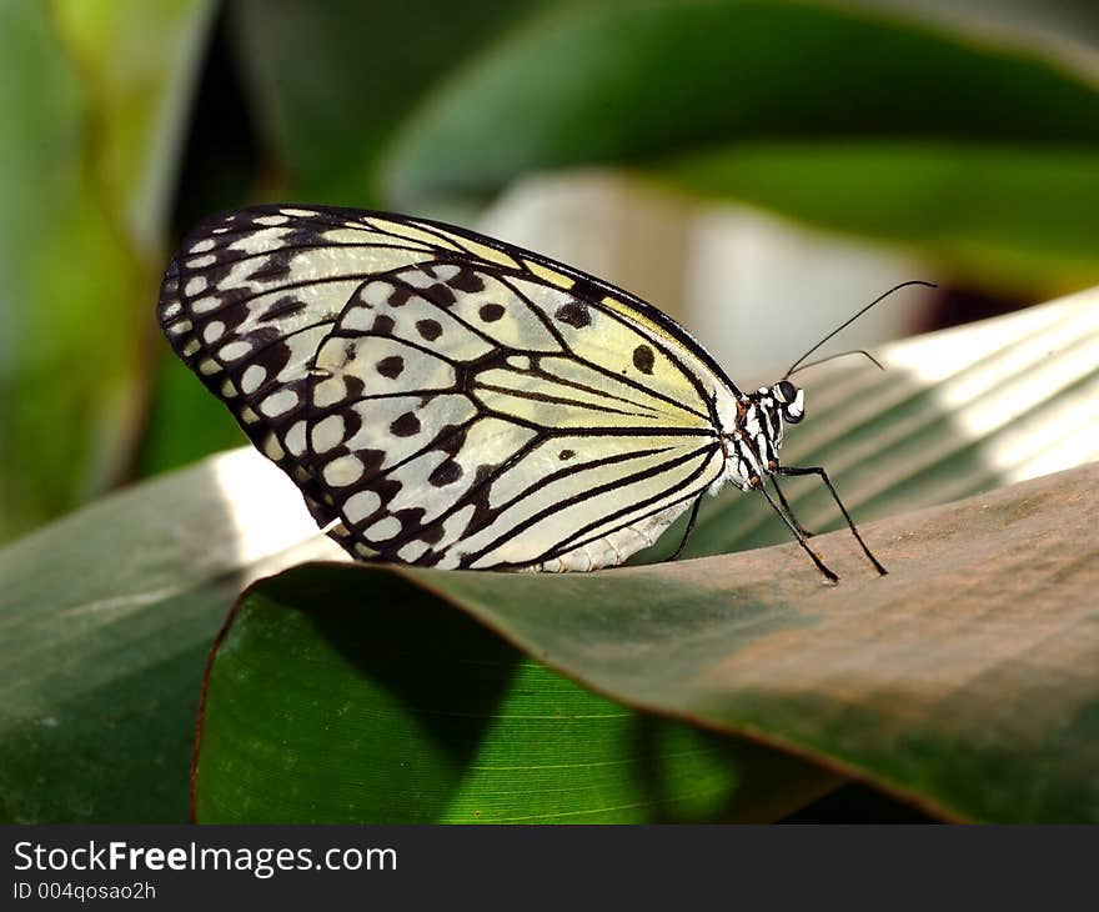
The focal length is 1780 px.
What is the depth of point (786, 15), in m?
0.215
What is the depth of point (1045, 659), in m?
0.120
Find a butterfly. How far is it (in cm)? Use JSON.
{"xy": [467, 390], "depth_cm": 18.5}
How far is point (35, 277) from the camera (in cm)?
20.6
